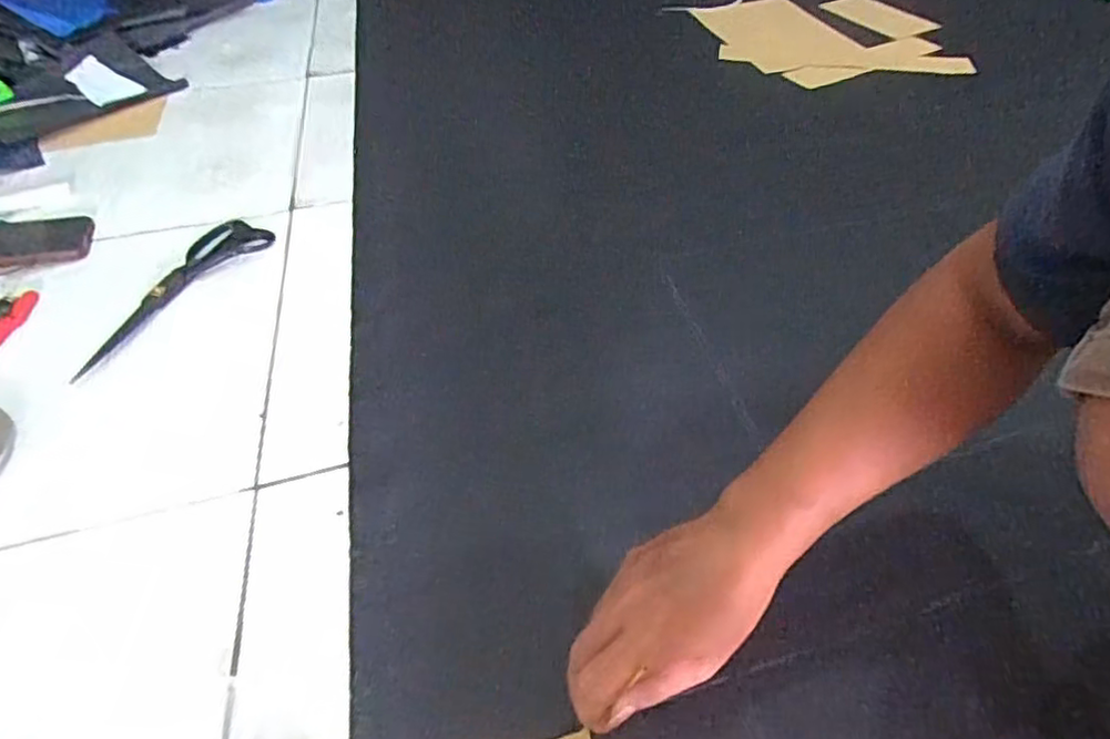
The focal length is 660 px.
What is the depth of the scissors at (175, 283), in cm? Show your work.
Edge pixels: (71, 378), (274, 236)
Real span across the view ≈ 26.0 cm
Apparent span = sqrt((274 - 71)^2 + (378 - 236)^2) = 248 px
Depth = focal length * real span / apparent span = 660 * 26.0 / 248 = 69.2 cm
